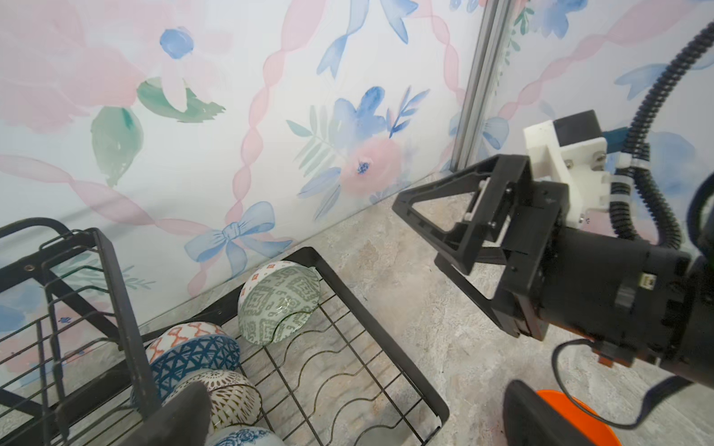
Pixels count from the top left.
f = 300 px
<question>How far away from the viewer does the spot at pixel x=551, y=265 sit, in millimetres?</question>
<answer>174 mm</answer>
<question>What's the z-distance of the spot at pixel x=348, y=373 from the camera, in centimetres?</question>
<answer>39.2 cm</answer>
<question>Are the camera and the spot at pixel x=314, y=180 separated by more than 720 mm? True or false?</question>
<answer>False</answer>
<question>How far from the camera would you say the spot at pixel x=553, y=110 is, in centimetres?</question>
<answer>50.5 cm</answer>
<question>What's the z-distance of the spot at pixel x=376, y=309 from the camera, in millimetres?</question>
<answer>474 mm</answer>
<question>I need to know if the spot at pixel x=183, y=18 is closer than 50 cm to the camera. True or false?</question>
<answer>True</answer>
